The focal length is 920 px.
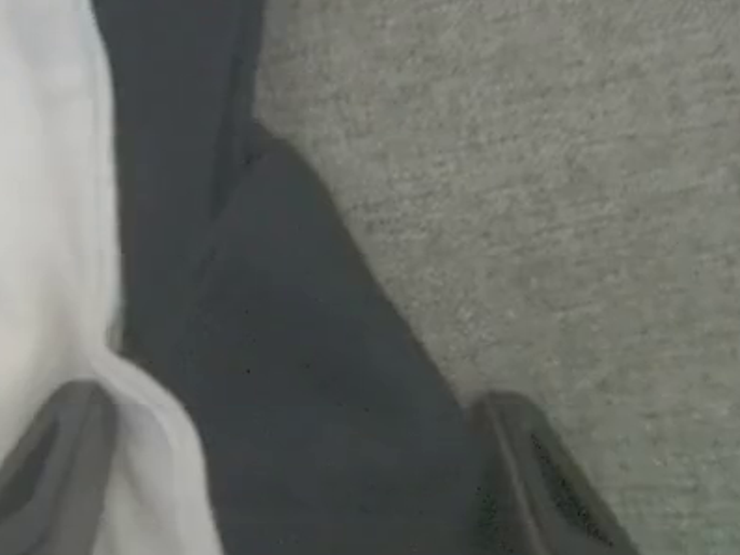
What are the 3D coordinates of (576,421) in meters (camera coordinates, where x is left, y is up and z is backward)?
(-0.021, -0.015, -0.096)

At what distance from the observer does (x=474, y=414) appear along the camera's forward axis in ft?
0.322

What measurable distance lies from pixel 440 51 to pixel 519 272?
0.026 meters

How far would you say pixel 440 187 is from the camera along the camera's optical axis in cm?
10.2

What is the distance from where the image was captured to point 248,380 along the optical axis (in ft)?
0.327

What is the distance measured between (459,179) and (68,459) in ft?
0.165

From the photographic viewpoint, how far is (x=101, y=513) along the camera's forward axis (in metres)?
0.099

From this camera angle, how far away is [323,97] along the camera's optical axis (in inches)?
4.20

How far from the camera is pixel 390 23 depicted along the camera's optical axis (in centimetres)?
10.4

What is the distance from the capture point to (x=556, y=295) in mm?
98

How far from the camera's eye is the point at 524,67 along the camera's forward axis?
101mm

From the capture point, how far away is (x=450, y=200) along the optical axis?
0.334ft

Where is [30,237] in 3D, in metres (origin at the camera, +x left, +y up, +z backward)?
(0.040, 0.005, -0.106)

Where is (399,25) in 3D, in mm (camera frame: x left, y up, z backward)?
(-3, 28, -104)

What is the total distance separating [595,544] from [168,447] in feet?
0.148

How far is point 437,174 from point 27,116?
49mm
